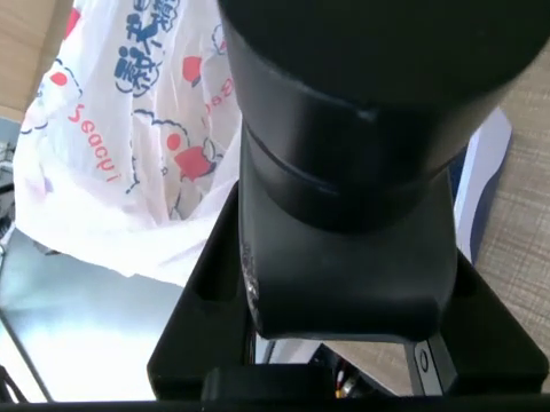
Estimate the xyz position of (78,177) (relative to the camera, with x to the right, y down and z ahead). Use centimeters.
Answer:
(-17.3, -2.5, 33.4)

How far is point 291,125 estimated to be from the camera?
1.81 inches

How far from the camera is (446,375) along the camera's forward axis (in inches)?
2.83

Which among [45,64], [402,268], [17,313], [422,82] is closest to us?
[422,82]

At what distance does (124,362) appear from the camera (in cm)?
164.7

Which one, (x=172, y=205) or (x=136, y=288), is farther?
(x=136, y=288)

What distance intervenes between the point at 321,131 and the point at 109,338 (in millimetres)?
1961

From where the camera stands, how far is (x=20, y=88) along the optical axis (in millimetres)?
673

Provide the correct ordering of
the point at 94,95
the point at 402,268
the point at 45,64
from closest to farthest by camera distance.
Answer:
1. the point at 402,268
2. the point at 94,95
3. the point at 45,64

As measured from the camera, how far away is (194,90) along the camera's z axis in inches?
14.61

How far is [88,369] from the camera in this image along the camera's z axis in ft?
5.931

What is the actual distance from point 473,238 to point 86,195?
30.9 centimetres

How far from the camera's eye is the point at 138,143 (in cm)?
36.7

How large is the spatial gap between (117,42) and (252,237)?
0.311 m

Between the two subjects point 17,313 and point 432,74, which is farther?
point 17,313

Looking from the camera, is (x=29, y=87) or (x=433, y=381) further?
(x=29, y=87)

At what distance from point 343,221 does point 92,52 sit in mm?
308

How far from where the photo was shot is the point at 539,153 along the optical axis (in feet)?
0.620

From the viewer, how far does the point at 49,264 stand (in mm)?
2218

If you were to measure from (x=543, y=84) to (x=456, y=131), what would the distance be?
0.198m

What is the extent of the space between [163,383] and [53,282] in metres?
2.470

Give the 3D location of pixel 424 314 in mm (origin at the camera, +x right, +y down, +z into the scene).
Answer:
(27, 19, 66)

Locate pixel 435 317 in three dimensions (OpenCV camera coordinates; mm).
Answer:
(29, 20, 67)
